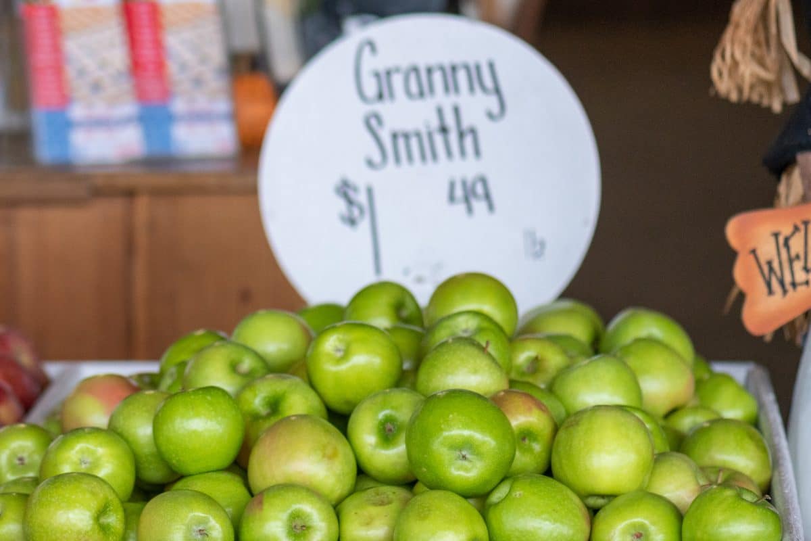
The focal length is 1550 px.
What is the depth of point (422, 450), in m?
1.045
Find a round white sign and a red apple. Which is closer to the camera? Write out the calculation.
Round white sign: pixel (429, 163), depth ≈ 147.9 cm
Red apple: pixel (94, 401), depth ≈ 121.4 cm
Depths: 121.4 < 147.9
Closer to the camera: red apple
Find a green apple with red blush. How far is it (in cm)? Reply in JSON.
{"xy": [303, 458], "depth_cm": 105.5}
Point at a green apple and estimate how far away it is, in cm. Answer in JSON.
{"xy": [459, 443], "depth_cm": 103.4}
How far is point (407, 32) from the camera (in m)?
1.487
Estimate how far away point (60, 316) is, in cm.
219.0
